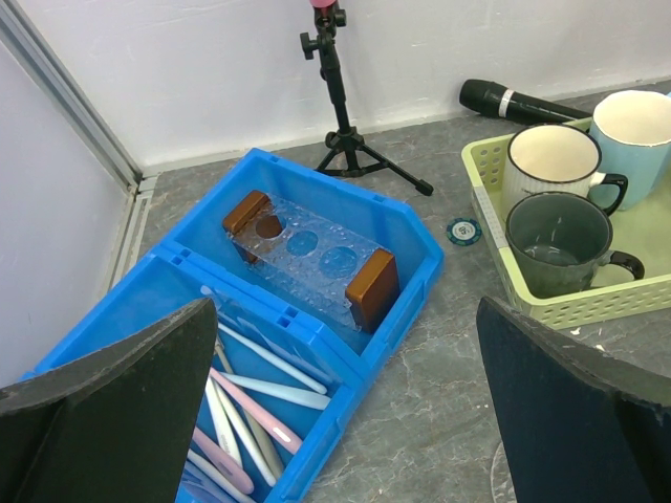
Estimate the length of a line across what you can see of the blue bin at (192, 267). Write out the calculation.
Physical span ≈ 24.9 cm
Edge pixels: (152, 249), (370, 386)
Span in pixels = √((370 - 152)² + (386 - 249)²) = 257 px
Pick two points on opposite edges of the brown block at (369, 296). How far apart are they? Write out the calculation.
Physical span ≈ 6.6 cm
Edge pixels: (353, 317), (395, 264)
Span in pixels = √((395 - 353)² + (317 - 264)²) = 68 px
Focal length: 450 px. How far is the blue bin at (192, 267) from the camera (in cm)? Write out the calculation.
Distance from the camera = focal length × physical span / span in pixels = 450 × 24.9 / 257 = 43.6 cm
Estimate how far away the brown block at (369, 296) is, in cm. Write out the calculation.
Distance from the camera = focal length × physical span / span in pixels = 450 × 6.6 / 68 = 43.7 cm
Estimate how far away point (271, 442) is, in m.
0.42
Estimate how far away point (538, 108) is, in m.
0.59
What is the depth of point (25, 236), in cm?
51.7
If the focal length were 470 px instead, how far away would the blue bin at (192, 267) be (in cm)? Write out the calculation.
Distance from the camera = focal length × physical span / span in pixels = 470 × 24.9 / 257 = 45.5 cm
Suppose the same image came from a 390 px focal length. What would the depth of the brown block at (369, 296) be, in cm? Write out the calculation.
Distance from the camera = focal length × physical span / span in pixels = 390 × 6.6 / 68 = 37.9 cm
